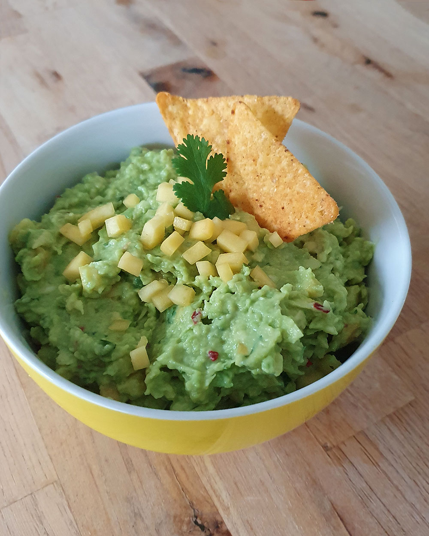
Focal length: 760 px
At its longest, the cilantro sprig measures roughly 3.5 cm.
The mashed avocado measures 12.9 cm across.
Side to side, the width of the cilantro sprig is about 2.2 cm.
The tortilla chip near <220, 113> and the mashed avocado near <203, 330> are 9.4 cm apart.
The tortilla chip near <220, 113> has a depth from the camera of 30.8 cm.
